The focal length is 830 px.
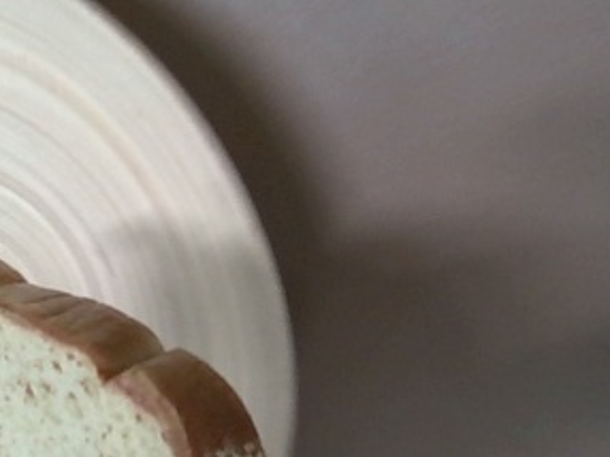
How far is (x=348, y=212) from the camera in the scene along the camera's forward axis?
28.7cm

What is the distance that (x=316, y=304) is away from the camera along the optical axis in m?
0.299

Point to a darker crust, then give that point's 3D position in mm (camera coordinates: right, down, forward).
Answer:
(203,438), at (-18, 37, 144)

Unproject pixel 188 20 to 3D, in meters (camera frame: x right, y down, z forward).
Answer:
(-0.040, -0.070, 0.286)

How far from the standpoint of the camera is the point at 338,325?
29.8 cm

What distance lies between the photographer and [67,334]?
0.167 metres

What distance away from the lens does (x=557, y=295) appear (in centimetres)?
27.2

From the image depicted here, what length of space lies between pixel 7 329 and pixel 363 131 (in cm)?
14.1

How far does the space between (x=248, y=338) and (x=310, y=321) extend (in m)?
0.028

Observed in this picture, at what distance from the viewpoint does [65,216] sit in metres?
0.304

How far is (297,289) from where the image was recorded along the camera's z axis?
300 millimetres

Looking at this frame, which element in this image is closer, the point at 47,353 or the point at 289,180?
the point at 47,353

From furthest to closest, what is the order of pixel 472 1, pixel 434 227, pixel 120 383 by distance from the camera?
1. pixel 434 227
2. pixel 472 1
3. pixel 120 383

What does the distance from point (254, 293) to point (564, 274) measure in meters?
0.100

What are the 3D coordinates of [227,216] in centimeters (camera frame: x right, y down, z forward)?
(-2.5, -0.3, 26.3)

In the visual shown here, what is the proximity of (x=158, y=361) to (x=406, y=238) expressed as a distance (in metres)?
0.141

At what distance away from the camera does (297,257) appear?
29.6 centimetres

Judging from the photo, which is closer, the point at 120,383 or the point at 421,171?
the point at 120,383
